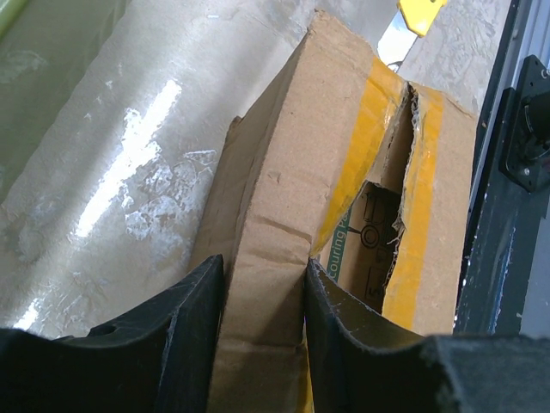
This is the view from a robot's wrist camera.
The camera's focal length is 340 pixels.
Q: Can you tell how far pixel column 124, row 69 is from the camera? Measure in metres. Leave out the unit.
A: 0.238
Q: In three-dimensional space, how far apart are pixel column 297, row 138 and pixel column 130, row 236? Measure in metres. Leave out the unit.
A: 0.152
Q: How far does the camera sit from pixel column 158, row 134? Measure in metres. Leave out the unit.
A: 0.244
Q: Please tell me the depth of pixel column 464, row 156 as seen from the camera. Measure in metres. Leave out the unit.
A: 0.183
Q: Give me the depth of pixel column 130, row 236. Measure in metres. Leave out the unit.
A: 0.229
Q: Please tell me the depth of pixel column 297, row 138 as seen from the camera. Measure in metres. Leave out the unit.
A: 0.135
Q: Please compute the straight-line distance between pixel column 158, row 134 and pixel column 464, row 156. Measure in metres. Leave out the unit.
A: 0.202
